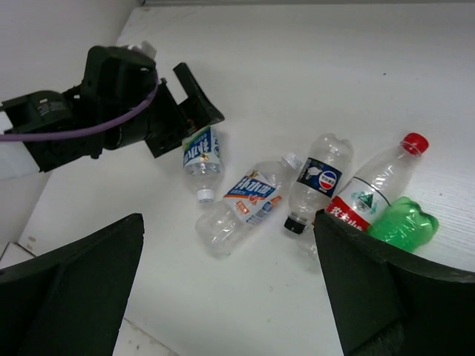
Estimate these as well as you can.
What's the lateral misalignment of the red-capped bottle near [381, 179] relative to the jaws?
Right by 194 mm
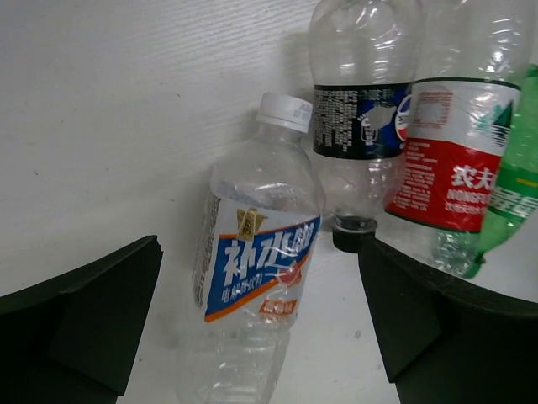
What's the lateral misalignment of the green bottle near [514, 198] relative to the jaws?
Right by 170 mm
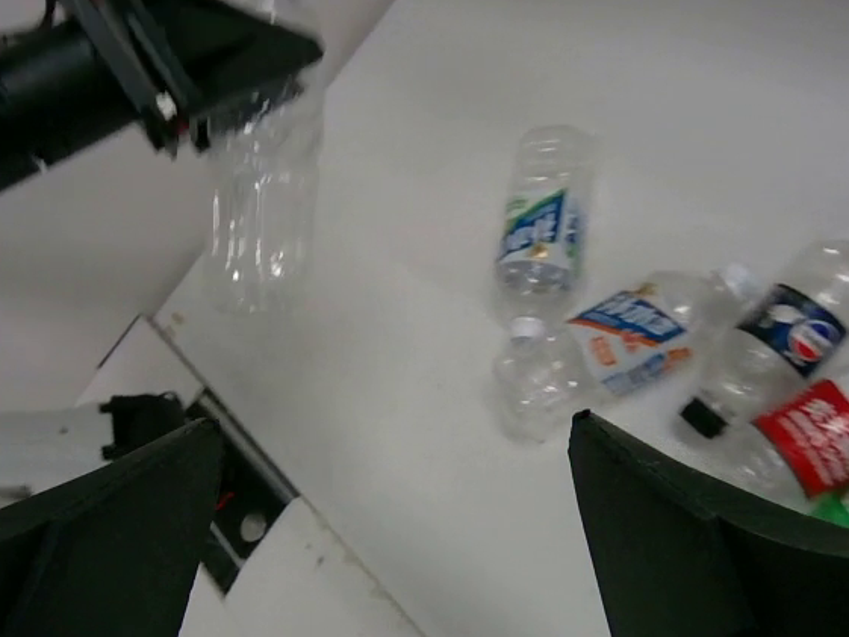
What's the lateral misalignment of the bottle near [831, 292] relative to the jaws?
Right by 272 mm
